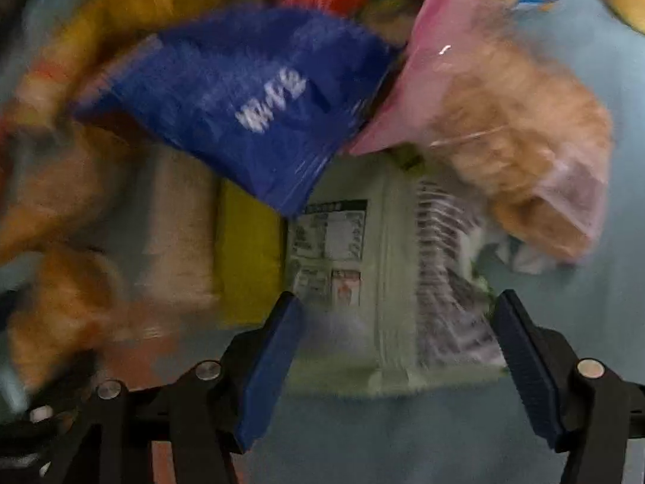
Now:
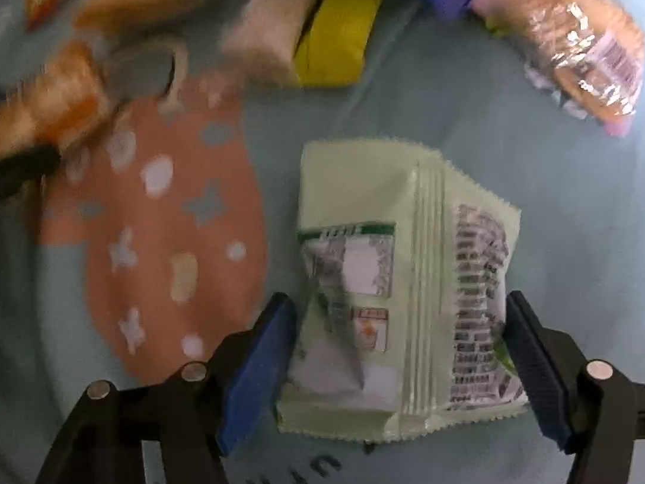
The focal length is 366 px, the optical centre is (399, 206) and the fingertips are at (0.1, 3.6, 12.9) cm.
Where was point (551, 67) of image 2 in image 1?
[494, 207]
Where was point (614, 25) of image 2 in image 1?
[571, 127]
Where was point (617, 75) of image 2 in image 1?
[575, 206]
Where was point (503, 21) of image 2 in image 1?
[419, 156]
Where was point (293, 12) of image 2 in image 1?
[194, 223]
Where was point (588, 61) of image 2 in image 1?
[539, 196]
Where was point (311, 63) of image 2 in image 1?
[226, 292]
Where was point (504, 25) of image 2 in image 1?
[422, 160]
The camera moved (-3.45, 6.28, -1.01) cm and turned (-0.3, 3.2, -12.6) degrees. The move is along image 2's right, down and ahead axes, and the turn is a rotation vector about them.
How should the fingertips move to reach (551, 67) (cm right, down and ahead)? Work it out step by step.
Match in image 1: (494, 207)
Lens distortion: too large to triangulate
Depth by eye ≈ 14.2 cm
Right of the camera ≈ 6.6 cm
Down from the camera ≈ -6.0 cm
From the fingertips = (right, down, depth) − fingertips = (6.6, -6.0, 14.2) − (0.1, 3.6, 12.9) = (6.5, -9.6, 1.3) cm
Would closing now pinch that exact spot? no
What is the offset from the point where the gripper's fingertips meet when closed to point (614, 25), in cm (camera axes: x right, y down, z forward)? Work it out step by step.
Match in image 1: (571, 127)
Lens distortion: too large to triangulate
Depth by eye ≈ 13.5 cm
Right of the camera ≈ 10.2 cm
Down from the camera ≈ -8.5 cm
From the fingertips = (right, down, depth) − fingertips = (10.2, -8.5, 13.5) − (0.1, 3.6, 12.9) = (10.1, -12.1, 0.6) cm
Would closing now pinch that exact spot? no
